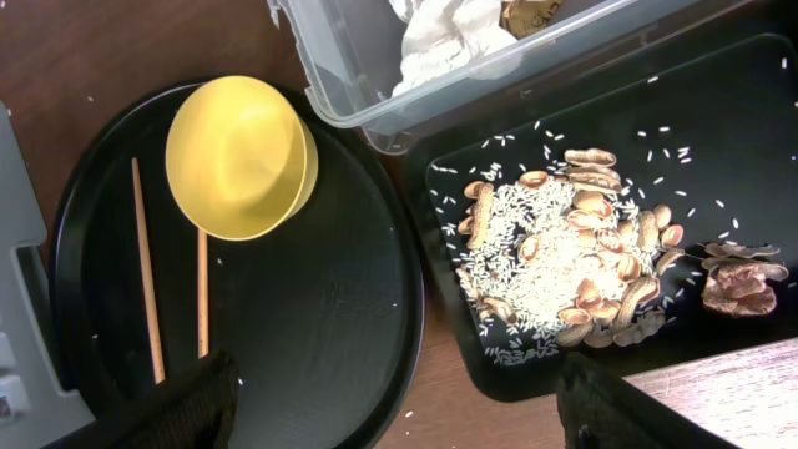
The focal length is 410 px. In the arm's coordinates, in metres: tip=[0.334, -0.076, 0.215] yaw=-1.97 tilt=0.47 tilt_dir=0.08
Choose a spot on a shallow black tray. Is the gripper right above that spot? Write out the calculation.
Shallow black tray: pixel (721, 95)
Going straight down, the gripper lands at: (462, 265)
Gap right in the image ≈ 0.167 m
Gap up in the image ≈ 0.116 m
Image right, in the arm's axes = (cos(yaw), sin(yaw)) = (cos(-1.97), sin(-1.97)) = (-0.389, -0.921)
Image up, in the arm's axes = (-sin(yaw), cos(yaw)) = (0.921, -0.389)
Move = gap right × image right + gap up × image up = 0.167 × (-0.389, -0.921) + 0.116 × (0.921, -0.389) = (0.042, -0.199) m
Goal = tip + move = (0.334, -0.076) + (0.042, -0.199) = (0.376, -0.275) m
Distance to move = √(0.042² + (-0.199)²) = 0.203 m
Lined up (within 0.02 m)? 0.203 ≥ 0.02, so no
